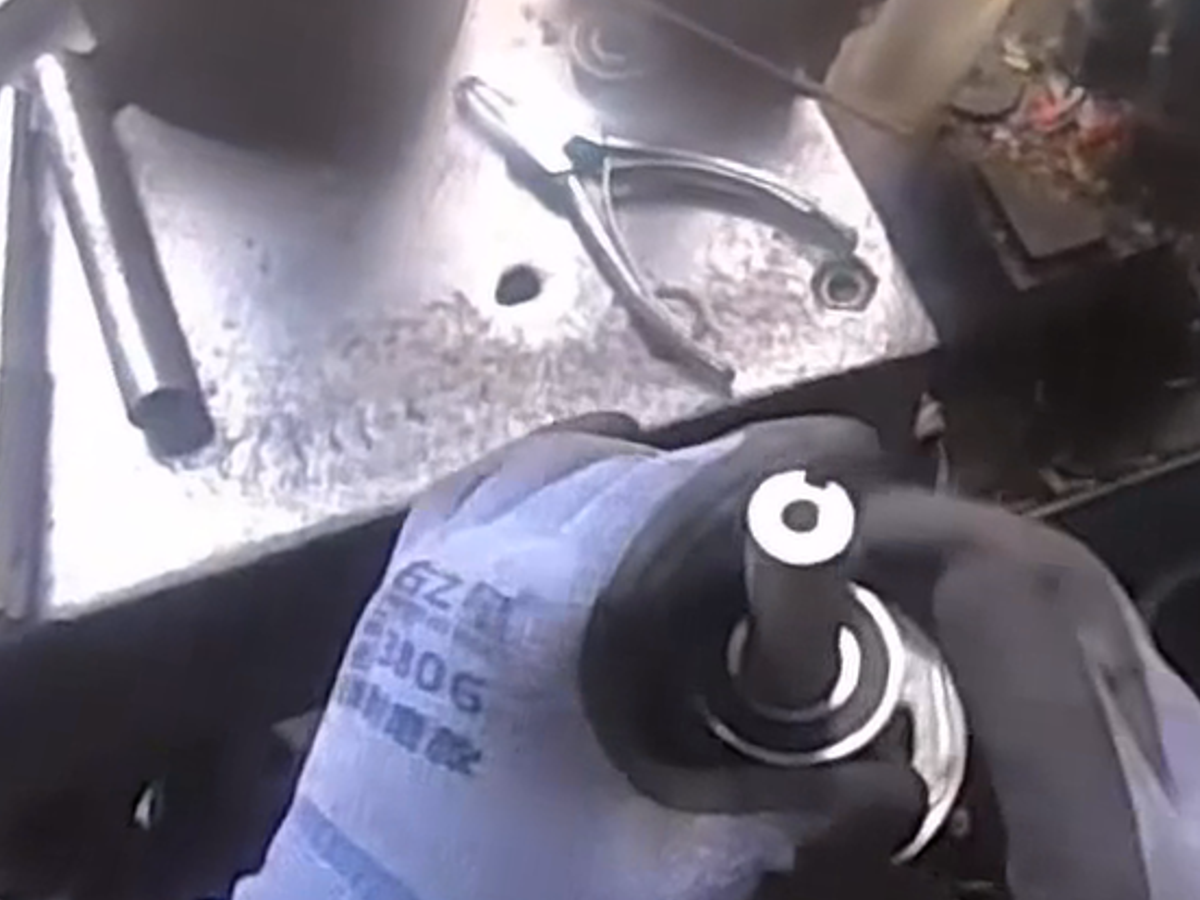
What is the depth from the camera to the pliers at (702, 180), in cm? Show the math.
Edge pixels: (459, 80), (870, 304)
True size across the line of sight ~ 15.3 cm
Size in pixels = sqrt((870 - 459)**2 + (304 - 80)**2) = 468 px
Focal length ~ 1640 px
Depth = focal length * true size / size in pixels = 1640 * 15.3 / 468 = 53.6 cm
